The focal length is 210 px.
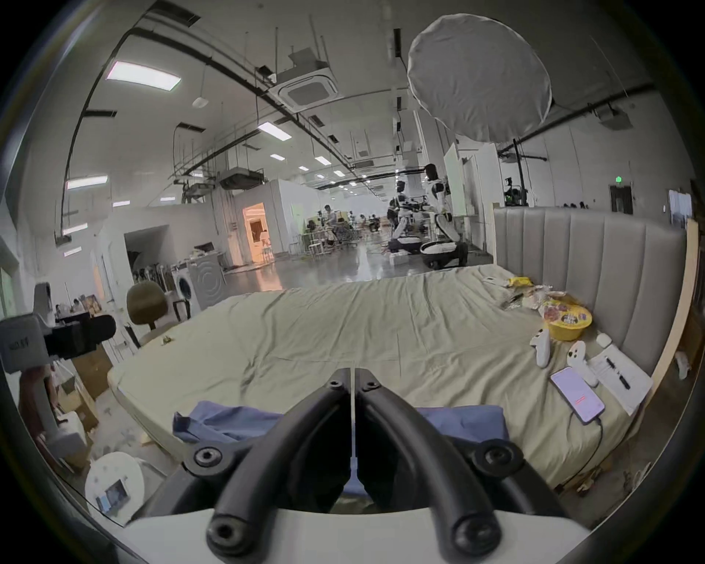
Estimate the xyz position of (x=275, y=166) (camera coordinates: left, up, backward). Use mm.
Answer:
(3030, 4501, -6977)

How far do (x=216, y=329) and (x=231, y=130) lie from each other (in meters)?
7.51

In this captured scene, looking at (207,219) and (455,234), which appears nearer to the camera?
(455,234)

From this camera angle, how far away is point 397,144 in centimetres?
649.6

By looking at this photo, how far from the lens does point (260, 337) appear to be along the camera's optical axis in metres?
0.74

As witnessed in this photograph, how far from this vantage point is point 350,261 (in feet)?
15.47

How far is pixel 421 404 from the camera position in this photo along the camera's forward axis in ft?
1.20

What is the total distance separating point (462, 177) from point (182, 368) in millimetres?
4576

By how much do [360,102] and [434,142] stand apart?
288.5 cm

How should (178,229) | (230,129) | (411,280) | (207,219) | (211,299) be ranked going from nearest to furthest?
(411,280) → (211,299) → (230,129) → (178,229) → (207,219)

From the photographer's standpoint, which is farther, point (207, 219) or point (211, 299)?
point (207, 219)

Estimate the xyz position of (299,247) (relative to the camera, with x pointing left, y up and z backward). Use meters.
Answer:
(1.937, 1.253, -7.331)

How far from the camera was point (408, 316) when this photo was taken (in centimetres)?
74.1

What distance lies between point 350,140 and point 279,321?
8241 millimetres

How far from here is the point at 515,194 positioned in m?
3.57

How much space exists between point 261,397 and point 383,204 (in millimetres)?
7476

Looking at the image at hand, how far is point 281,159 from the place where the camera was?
22.702ft

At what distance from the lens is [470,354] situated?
1.539 feet

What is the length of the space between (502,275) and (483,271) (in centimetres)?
13.1

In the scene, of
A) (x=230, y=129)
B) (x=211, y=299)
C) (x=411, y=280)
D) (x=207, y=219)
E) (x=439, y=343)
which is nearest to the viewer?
(x=439, y=343)

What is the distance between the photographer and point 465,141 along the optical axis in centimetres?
505.2

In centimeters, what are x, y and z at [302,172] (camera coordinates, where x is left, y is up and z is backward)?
(198.6, 430.6, -726.7)

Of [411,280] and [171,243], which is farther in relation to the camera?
[171,243]
